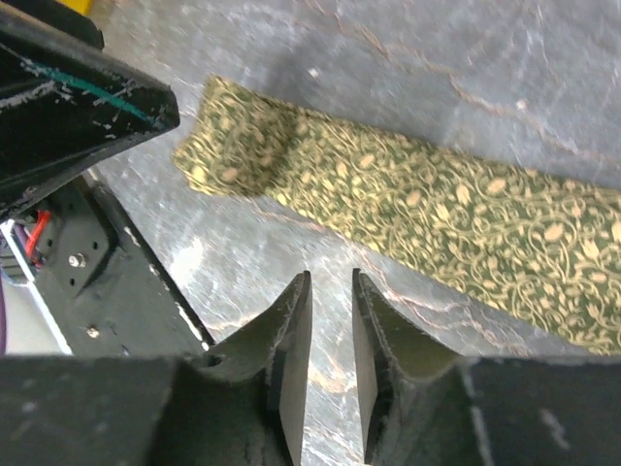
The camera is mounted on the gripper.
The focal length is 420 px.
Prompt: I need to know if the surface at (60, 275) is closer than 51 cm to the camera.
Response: Yes.

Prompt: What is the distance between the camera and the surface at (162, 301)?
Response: Around 28.8 cm.

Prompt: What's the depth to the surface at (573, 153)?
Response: Around 16.3 cm.

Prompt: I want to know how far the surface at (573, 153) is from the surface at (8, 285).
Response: Around 44.3 cm.

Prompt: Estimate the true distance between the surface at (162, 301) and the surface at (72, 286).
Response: Around 8.9 cm.

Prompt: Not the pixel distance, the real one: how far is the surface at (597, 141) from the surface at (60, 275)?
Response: Around 35.7 cm.

